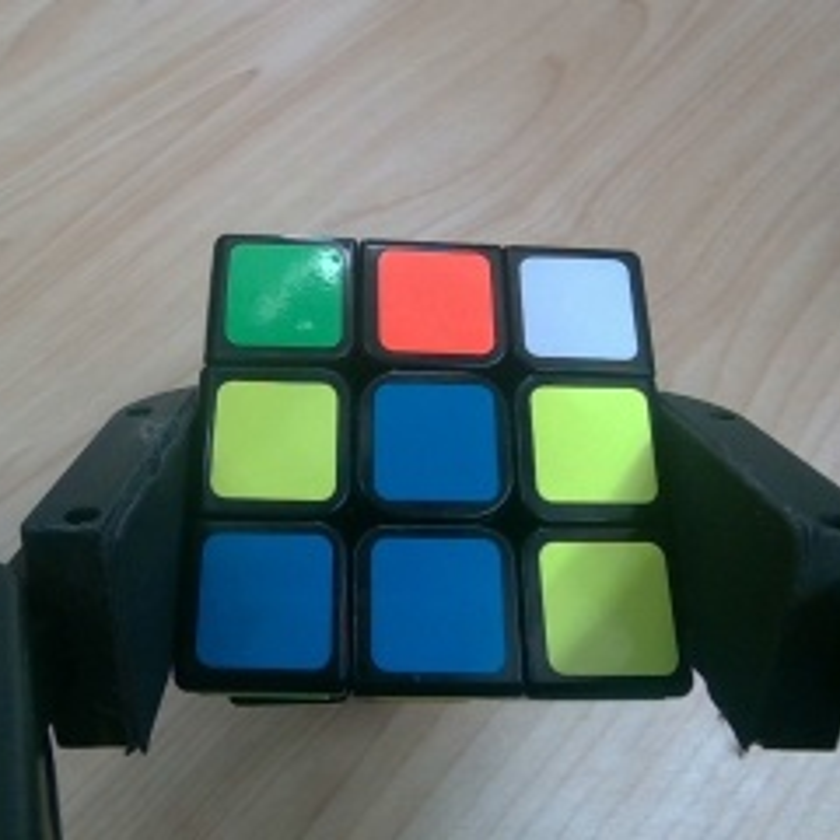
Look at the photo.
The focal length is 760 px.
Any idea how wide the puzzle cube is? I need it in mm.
51
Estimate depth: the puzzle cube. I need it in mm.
83
